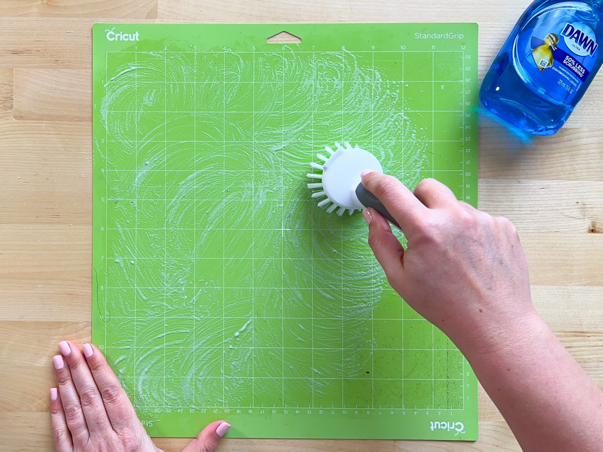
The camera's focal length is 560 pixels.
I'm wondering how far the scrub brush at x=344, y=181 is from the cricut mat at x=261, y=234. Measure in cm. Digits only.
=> 8.6
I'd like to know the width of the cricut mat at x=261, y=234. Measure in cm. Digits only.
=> 32.6
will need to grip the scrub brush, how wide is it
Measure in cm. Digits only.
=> 5.9
